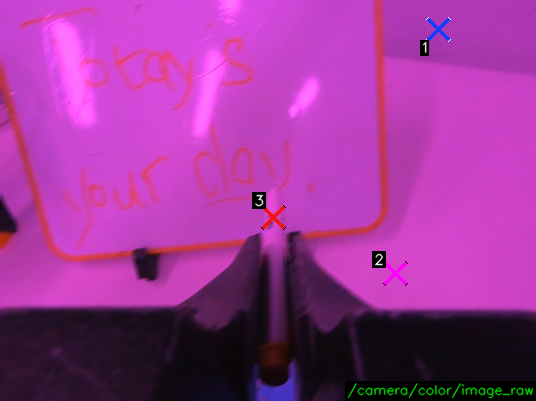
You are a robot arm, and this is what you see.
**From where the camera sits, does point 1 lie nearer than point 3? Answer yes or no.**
no

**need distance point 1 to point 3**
Measured point to point, point 1 and point 3 are 55.7cm apart.

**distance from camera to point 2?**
Point 2 appears at a camera distance of 36.5cm.

